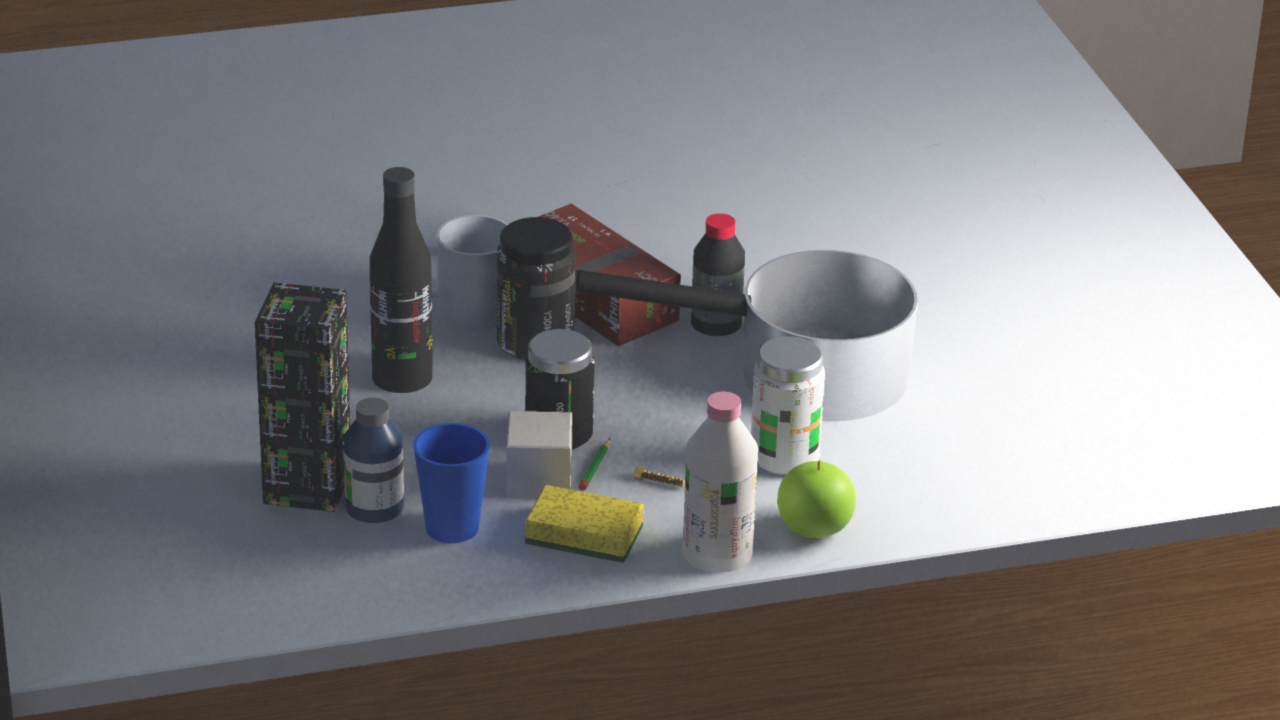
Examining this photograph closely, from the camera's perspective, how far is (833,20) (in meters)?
3.967

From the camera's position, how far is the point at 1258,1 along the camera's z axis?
524.9cm

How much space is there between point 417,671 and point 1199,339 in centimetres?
128.5

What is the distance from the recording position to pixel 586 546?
10.005ft

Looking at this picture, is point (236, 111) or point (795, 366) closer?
point (795, 366)

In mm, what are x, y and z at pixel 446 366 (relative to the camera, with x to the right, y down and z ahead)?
(-193, 6, 3317)

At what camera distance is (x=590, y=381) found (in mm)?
3167

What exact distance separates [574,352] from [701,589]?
0.917 ft

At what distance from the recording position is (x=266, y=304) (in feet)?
9.924

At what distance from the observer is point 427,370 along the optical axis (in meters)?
3.278

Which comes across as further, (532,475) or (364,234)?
(364,234)

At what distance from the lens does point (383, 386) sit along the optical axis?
128.99 inches

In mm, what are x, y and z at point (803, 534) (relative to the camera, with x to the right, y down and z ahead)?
(151, 161, 3070)

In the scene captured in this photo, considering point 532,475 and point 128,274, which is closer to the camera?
point 532,475

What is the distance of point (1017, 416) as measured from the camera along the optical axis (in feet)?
10.716

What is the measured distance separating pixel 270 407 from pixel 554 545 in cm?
29.0

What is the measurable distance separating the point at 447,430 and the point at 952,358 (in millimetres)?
574
